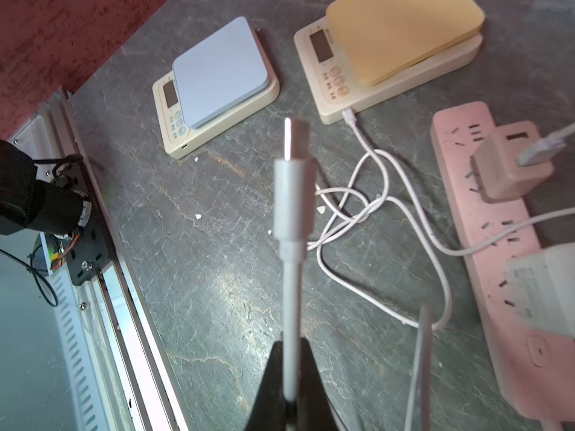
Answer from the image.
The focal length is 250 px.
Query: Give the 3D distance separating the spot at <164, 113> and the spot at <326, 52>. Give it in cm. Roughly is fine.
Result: I get 24 cm.
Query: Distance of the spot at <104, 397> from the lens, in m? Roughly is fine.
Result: 0.29 m or so.
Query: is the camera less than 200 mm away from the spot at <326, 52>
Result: no
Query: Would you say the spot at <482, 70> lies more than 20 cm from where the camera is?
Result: yes
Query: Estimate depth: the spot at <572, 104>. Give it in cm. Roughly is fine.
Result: The spot at <572, 104> sits about 24 cm away.
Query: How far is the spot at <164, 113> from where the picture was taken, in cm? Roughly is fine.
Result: It's about 37 cm away.
